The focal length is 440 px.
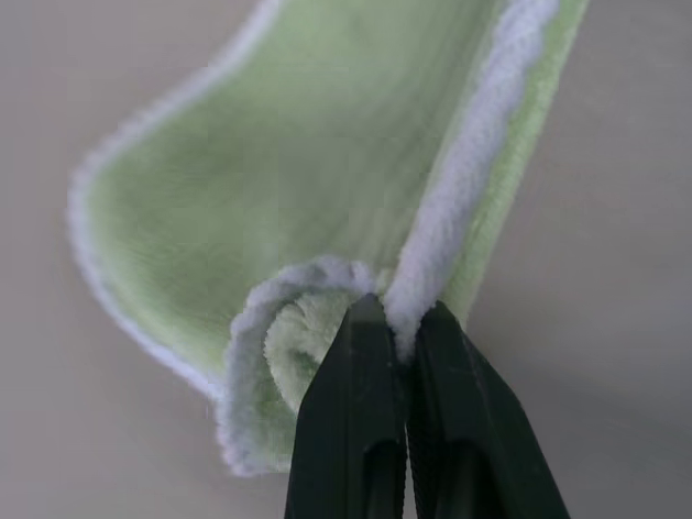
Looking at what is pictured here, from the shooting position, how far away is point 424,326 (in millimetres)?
74

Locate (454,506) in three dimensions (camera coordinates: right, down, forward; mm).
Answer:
(16, 36, 61)

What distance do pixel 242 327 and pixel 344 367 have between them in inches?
1.31

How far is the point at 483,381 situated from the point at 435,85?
0.471 feet

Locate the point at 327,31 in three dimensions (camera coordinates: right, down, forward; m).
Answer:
(-0.008, -0.099, 0.188)

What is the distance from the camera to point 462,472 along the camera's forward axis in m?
0.060

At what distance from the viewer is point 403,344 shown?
0.251 ft

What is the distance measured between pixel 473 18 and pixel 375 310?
165 mm

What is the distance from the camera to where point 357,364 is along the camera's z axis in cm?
6.9

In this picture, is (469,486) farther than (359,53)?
No

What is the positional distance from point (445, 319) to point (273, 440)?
0.150 feet

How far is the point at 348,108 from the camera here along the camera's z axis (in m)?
0.174

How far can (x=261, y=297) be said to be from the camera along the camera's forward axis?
0.093 m

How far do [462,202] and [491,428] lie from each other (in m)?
0.038

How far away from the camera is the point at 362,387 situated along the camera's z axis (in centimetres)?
6.5

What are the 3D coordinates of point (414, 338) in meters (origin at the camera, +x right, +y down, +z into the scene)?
(0.012, 0.014, 0.076)

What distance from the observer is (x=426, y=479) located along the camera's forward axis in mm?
67

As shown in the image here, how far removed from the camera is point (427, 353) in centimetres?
7.0
